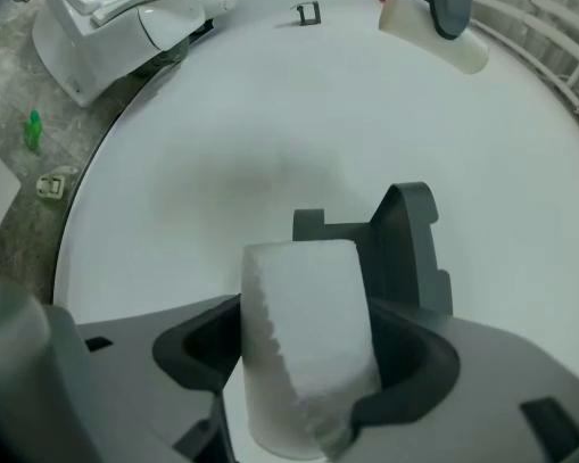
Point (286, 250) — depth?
3.1 inches
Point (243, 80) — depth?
12.8 inches
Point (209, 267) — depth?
8.8 inches
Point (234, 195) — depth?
9.6 inches
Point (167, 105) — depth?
14.0 inches
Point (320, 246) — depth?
3.1 inches
